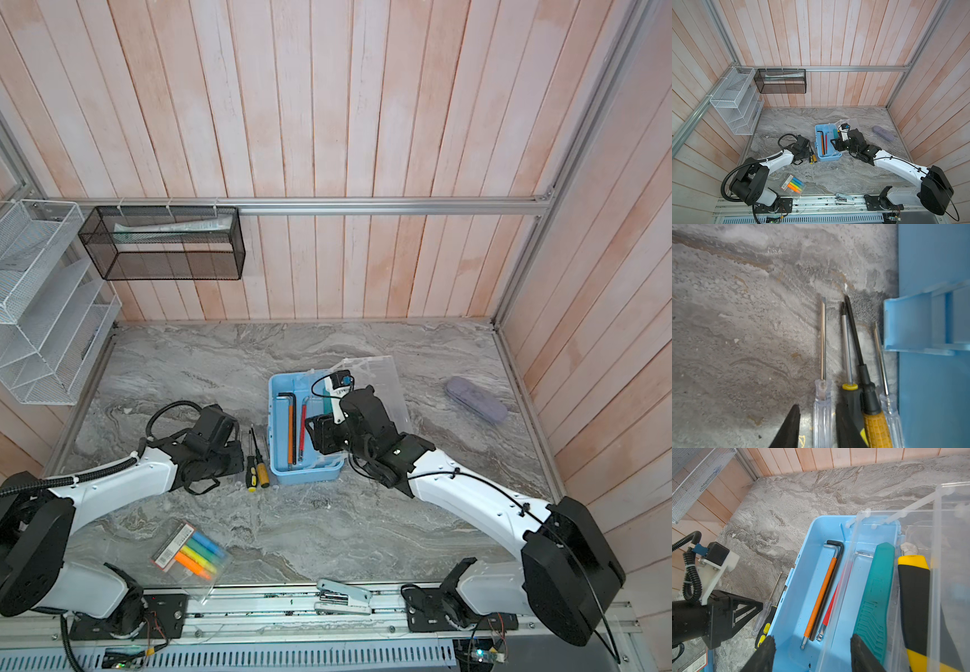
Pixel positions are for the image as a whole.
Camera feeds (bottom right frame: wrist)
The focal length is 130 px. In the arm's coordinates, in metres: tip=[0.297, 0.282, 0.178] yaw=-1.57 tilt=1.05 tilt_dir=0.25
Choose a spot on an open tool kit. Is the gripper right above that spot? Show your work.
Open tool kit: at (805, 564)
Spot straight below the gripper: (845, 646)
Error right in the image ≈ -0.053 m
Error up in the image ≈ 0.134 m
Image right, in the arm's axes = (cos(yaw), sin(yaw)) = (cos(-1.57), sin(-1.57)) = (0.001, -1.000)
Image up, in the arm's axes = (-sin(yaw), cos(yaw)) = (1.000, 0.001)
Move = error right × image right + error up × image up = -0.053 × (0.001, -1.000) + 0.134 × (1.000, 0.001) = (0.134, 0.053) m
Target = tip + move = (0.297, 0.282) + (0.134, 0.053) = (0.431, 0.335) m
Length of the move = √(0.134² + 0.053²) = 0.144 m
Lined up (within 0.02 m)? 0.144 ≥ 0.02, so no
